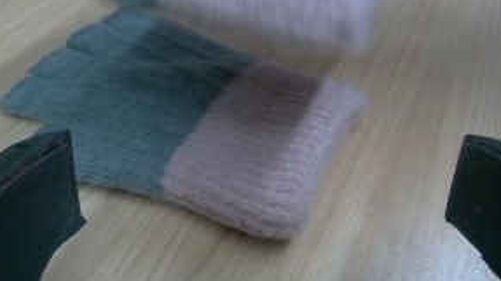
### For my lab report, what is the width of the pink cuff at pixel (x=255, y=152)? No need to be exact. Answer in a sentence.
It's about 53 mm across.

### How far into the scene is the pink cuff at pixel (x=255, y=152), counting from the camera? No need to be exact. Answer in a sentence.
It's about 145 mm away.

